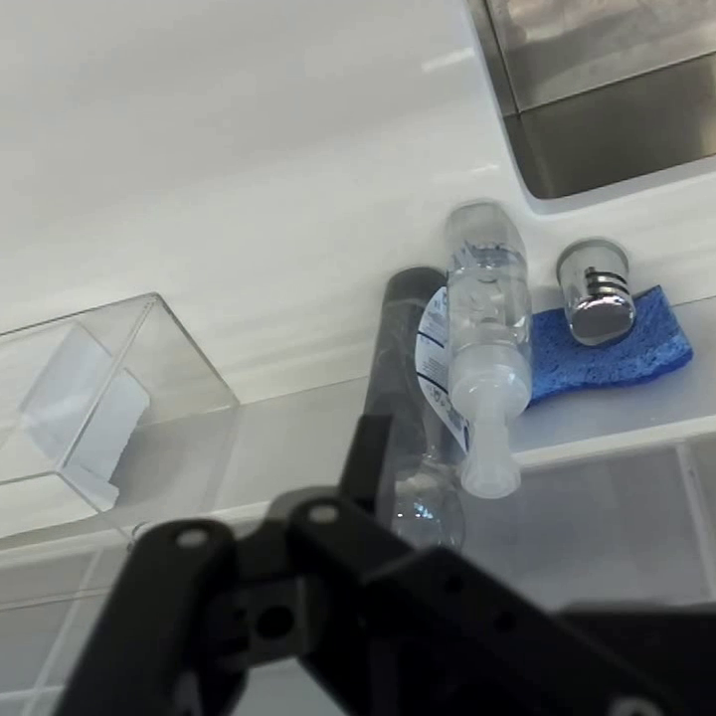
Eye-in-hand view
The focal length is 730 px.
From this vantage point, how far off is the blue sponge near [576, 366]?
I'd estimate 44.1 cm.
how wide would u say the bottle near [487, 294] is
My estimate is 4.1 cm.
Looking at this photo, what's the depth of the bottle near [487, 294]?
It's 39.7 cm away.
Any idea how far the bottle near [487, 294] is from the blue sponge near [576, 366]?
I get 8.1 cm.
